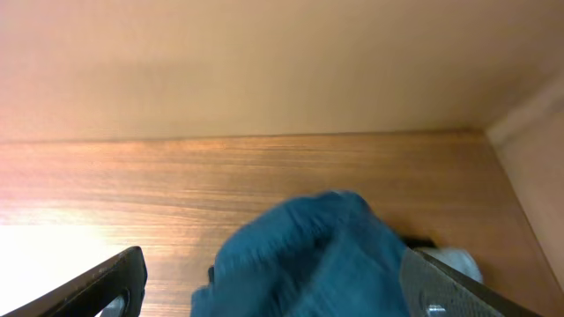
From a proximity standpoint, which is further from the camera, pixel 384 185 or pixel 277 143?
pixel 277 143

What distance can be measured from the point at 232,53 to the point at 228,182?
0.187 meters

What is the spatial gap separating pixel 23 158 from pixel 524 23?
0.686 metres

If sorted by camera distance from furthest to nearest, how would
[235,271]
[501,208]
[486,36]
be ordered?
[501,208]
[486,36]
[235,271]

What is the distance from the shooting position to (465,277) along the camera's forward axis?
7.1cm

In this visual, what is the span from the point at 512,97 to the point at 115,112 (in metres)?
0.550

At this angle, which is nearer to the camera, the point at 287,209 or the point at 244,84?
the point at 287,209

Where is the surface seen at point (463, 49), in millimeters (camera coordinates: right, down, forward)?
(208, -122, 319)

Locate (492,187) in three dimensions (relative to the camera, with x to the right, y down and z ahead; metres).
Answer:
(0.311, 0.043, 0.413)

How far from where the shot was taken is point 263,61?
1.065 ft

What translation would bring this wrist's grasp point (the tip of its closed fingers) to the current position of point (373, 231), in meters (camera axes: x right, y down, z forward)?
(0.080, 0.027, 0.147)

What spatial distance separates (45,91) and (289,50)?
30.8cm

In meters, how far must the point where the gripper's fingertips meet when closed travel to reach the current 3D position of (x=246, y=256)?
0.193

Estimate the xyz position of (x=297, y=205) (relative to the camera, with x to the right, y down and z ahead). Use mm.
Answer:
(18, 47, 281)

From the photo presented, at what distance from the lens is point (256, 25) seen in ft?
0.927

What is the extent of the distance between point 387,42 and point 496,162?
0.282 metres

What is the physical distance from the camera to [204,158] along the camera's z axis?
441 mm

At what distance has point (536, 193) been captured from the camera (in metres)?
0.378

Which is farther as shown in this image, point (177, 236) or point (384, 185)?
point (384, 185)

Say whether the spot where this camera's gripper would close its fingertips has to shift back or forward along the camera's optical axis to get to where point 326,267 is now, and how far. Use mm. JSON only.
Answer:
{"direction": "forward", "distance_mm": 139}

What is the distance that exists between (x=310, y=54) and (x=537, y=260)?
38.6 centimetres

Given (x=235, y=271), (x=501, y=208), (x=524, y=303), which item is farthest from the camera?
(x=501, y=208)

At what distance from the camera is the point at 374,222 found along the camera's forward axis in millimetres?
249

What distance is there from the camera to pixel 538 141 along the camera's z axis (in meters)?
0.375

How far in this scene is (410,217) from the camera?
1.281ft

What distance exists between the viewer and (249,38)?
0.296m

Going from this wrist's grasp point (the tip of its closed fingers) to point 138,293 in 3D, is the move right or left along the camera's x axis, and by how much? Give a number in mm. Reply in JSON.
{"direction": "left", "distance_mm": 44}
